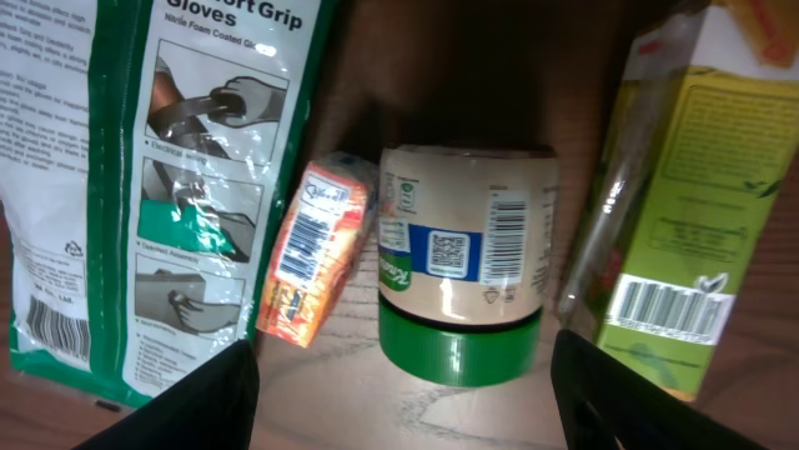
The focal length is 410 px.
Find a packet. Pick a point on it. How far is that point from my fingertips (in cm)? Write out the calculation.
Where the fingertips would meet: at (395, 372), depth ≈ 9.5 cm
Packet: at (326, 226), depth ≈ 15.5 cm
Forward = object depth − fingertip depth = 15.5 − 9.5 = 6.0 cm
Right of the fingertips ≈ -2.6 cm
Down from the fingertips ≈ -3.3 cm
Straight-line distance = √(forward² + right² + down²) = √(6.0² + (-2.6)² + (-3.3)²) = 7.3 cm
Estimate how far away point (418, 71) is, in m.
0.184
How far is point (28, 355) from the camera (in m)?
0.234
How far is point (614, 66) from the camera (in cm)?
17.2
